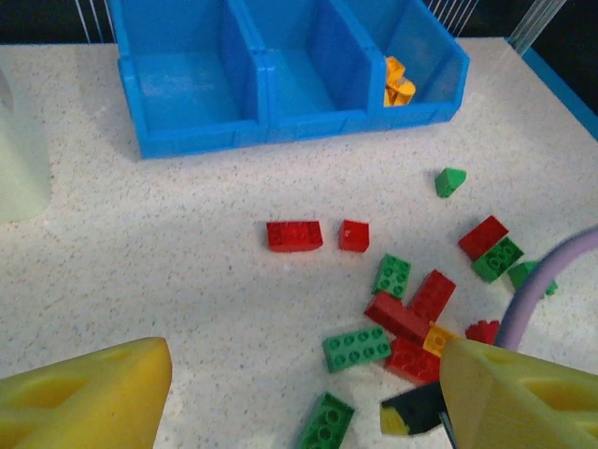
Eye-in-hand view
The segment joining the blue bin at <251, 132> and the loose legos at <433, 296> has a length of 289 mm.
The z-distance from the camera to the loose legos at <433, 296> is 411 mm.
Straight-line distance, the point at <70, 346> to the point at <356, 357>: 271 mm.
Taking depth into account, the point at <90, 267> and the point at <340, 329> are 270 mm apart.
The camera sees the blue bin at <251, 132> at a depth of 447 mm.
